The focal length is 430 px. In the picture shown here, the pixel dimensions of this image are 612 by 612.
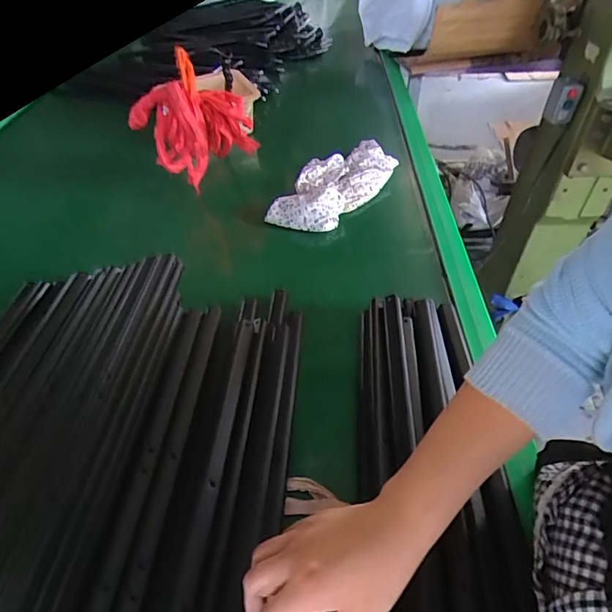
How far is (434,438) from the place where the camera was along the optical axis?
0.342m

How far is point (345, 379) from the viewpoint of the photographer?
1.842ft

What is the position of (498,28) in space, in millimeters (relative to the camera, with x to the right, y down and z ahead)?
(447, -644, 1005)

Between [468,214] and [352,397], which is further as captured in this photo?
[468,214]

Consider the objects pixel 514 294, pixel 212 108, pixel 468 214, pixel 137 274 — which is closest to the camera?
pixel 137 274

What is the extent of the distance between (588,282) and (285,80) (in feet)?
4.704

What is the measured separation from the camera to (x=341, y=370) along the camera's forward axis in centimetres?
57.1

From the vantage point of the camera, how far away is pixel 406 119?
882 millimetres

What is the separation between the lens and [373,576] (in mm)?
296

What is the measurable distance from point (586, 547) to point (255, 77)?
151.1cm

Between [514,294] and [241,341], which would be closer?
[241,341]

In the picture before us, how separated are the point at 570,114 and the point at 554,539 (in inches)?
36.66

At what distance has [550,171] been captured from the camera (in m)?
1.038

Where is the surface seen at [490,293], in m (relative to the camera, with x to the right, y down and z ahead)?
(0.588, -0.041, 1.383)

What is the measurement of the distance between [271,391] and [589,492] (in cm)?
31.0

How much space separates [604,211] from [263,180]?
2.873 feet

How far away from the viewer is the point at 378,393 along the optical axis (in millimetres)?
554

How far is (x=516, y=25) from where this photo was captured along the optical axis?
1013mm

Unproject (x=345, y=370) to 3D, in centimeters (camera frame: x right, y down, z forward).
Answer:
(5.3, 8.6, 57.4)

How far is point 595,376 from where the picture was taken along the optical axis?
329 millimetres

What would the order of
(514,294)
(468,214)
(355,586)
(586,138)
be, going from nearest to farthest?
(355,586), (586,138), (514,294), (468,214)

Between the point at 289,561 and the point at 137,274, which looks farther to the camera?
the point at 137,274

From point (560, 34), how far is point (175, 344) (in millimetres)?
995
